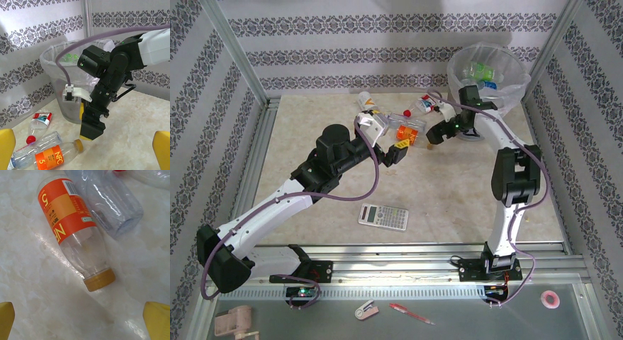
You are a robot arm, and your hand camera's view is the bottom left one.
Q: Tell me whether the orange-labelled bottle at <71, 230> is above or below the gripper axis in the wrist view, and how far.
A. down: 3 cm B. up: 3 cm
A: B
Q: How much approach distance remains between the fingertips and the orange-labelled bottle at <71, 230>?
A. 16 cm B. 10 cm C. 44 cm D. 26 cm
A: B
